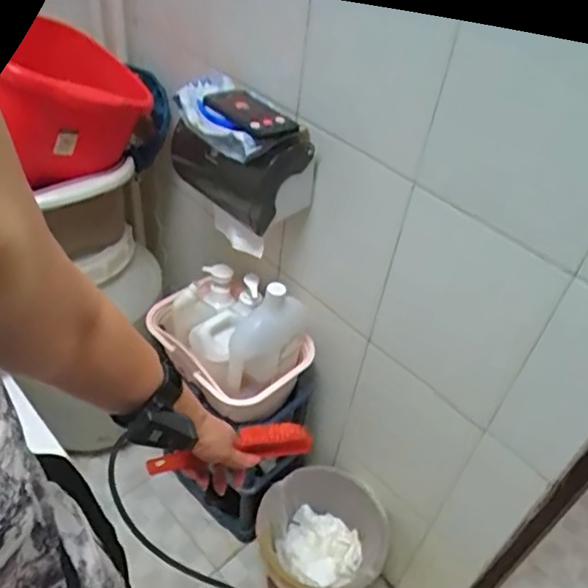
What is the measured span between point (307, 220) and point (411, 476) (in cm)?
50.4

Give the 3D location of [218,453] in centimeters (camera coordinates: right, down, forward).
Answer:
(-8.6, 18.2, 64.8)

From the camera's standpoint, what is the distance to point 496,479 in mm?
916

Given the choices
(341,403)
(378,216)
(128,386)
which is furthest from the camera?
(341,403)

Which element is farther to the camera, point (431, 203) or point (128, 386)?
point (431, 203)

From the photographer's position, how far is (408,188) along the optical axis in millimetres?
788

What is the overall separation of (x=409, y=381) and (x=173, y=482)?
0.719 meters

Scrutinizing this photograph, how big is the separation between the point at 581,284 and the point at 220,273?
0.657 meters

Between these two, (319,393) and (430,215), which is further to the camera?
(319,393)

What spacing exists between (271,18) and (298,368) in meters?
0.594

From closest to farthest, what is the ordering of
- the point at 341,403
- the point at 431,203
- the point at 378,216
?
the point at 431,203 < the point at 378,216 < the point at 341,403

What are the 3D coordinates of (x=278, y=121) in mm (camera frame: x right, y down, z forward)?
(-23, -257, 843)

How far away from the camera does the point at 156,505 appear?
1.381 meters

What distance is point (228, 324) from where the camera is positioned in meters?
1.024

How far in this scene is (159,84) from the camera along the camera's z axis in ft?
3.574

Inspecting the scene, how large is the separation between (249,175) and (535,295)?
1.384 ft

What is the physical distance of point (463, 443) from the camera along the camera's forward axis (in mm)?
937

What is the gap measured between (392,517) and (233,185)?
75.9cm

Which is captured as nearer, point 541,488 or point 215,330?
point 541,488

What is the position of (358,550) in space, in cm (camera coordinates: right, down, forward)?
(13.4, 53.3, 117.9)

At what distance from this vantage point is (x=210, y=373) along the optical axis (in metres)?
1.011

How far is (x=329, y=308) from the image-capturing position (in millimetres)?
1052

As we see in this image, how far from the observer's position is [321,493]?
4.083 feet
